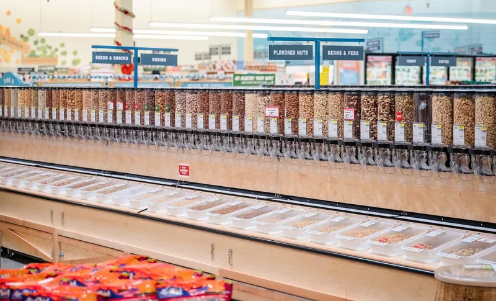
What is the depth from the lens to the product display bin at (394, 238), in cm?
410.5
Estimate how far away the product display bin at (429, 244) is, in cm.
397.7
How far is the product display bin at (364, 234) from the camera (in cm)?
428.5
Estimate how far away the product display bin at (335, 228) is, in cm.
446.9
